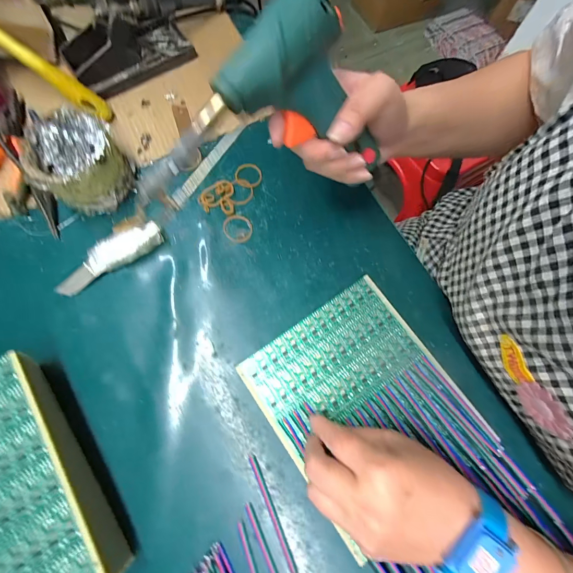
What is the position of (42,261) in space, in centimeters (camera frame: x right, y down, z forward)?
(-26.1, -2.6, 31.9)

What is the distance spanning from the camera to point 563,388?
0.631 ft

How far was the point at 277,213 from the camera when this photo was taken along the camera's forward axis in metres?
0.343

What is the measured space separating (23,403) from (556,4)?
175.1 cm

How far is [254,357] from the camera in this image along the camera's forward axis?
0.969 ft

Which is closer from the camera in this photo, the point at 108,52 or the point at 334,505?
the point at 334,505

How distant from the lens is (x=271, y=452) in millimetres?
273

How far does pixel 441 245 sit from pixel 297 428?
294 mm

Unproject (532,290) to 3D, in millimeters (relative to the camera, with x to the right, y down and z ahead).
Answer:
(165, 3, 201)

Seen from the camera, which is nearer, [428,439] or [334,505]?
[334,505]

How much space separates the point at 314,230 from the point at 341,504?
251 millimetres

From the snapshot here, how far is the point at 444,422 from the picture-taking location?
27.9cm

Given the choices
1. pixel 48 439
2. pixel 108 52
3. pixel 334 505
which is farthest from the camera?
pixel 108 52

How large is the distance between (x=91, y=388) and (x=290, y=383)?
0.193 meters

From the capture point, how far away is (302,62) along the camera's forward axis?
200mm

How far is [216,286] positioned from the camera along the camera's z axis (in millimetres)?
316

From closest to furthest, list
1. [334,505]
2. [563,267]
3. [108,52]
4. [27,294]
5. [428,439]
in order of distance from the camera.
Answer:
[563,267]
[334,505]
[428,439]
[27,294]
[108,52]

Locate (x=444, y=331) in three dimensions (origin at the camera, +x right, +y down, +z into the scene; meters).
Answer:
(0.162, 0.046, 0.305)

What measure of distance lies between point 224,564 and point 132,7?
0.572 metres

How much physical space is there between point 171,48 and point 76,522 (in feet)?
1.701

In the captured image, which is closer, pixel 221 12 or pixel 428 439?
pixel 428 439

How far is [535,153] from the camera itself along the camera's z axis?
0.205m

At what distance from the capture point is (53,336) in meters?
0.299
